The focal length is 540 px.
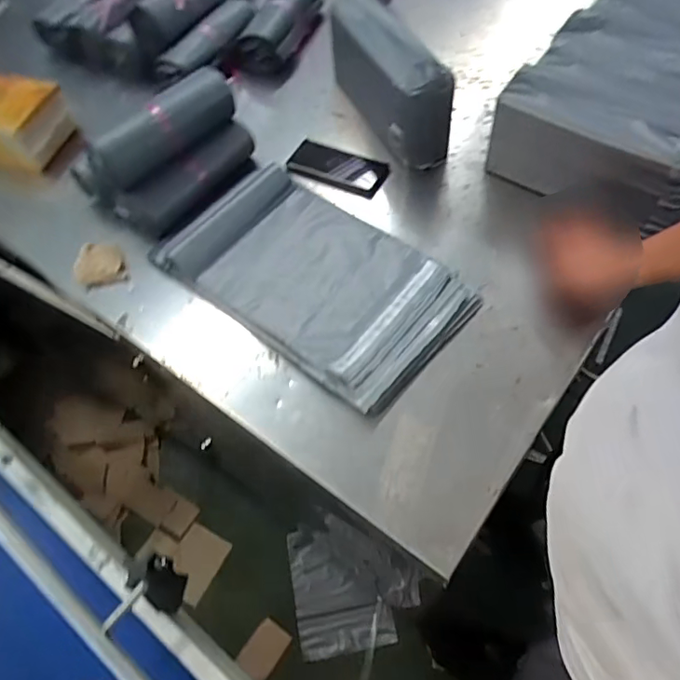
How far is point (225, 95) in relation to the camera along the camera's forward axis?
88.5 cm

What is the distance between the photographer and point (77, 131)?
104.1 centimetres

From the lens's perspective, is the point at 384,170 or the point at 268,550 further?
the point at 268,550

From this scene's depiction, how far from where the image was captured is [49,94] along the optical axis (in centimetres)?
99.2

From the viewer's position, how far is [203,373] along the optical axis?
28.92 inches

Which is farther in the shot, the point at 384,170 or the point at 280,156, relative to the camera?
the point at 280,156

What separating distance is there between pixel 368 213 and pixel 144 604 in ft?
2.121

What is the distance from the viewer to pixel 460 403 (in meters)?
0.682

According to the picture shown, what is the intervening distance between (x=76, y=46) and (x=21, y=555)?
1052 millimetres

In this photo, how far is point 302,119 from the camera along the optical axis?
1.055 meters

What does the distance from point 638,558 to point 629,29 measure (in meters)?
0.878

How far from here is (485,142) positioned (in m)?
0.937

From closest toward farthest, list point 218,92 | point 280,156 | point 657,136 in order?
1. point 657,136
2. point 218,92
3. point 280,156

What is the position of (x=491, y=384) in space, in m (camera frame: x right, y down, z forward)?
(0.194, 0.056, 0.691)

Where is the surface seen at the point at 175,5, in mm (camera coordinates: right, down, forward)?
(-328, -669, 1083)

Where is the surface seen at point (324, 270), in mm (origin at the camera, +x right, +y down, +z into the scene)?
(-22, -102, 795)

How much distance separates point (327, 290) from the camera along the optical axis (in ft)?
2.548

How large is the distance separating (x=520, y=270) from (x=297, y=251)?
325 mm

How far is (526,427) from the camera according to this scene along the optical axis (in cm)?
66.2

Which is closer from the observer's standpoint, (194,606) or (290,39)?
(290,39)

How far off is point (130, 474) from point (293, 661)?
673 millimetres

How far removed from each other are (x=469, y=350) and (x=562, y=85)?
16.31 inches

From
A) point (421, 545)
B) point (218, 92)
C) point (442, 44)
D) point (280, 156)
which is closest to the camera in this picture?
point (421, 545)
